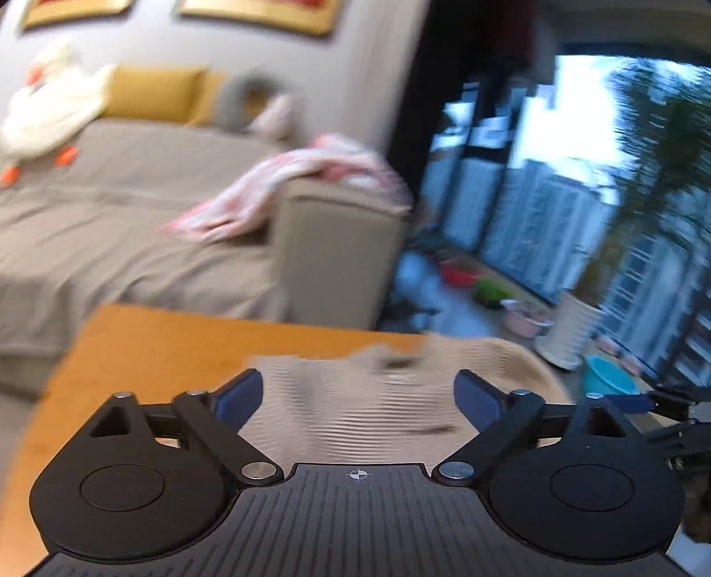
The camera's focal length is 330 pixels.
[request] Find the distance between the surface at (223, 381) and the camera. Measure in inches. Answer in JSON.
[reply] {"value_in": 10.2}
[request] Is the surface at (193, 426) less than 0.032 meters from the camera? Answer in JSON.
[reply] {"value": false}
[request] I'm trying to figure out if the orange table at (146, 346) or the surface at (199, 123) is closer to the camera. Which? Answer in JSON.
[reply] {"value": "orange table at (146, 346)"}
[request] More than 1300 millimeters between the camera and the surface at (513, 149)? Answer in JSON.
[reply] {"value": true}
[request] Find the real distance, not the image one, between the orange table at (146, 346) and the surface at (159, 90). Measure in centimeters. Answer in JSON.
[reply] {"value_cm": 121.2}
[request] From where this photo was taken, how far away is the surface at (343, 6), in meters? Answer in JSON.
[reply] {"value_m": 1.090}
